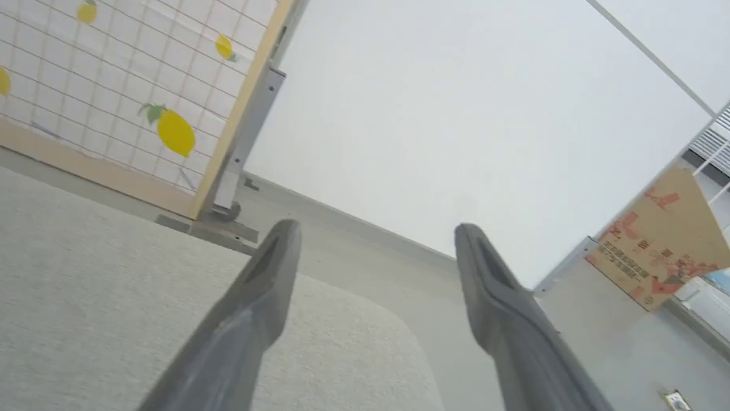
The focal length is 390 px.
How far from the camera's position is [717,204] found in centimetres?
200.0

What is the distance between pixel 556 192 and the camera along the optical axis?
1.188 meters

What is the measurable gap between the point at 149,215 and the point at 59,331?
2.200 ft

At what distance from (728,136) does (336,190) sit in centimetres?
207.6

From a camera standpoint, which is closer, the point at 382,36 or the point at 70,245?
the point at 70,245

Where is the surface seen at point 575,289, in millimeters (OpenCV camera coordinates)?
(947, 375, 1763)

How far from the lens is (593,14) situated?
3.009 feet

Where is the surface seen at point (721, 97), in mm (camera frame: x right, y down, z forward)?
(978, -294, 1040)

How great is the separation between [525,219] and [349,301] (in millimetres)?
934

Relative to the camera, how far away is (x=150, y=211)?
89.2 cm

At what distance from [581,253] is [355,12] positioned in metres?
1.028

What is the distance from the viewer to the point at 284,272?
0.318 ft

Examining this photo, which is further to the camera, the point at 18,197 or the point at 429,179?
the point at 429,179

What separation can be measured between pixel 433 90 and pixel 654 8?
21.90 inches

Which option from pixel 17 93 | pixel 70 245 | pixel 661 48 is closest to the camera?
pixel 70 245

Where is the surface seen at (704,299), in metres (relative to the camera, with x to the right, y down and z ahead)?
(1.803, 0.500, 2.047)

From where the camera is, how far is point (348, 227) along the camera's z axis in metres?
1.217

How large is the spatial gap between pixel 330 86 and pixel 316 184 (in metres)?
0.285

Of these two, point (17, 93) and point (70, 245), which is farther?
point (17, 93)

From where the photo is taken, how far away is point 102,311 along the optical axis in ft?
0.952

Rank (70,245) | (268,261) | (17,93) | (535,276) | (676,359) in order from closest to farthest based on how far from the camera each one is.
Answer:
(268,261)
(70,245)
(17,93)
(535,276)
(676,359)

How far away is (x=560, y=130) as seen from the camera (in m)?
1.076

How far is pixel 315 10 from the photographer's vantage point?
2.847ft
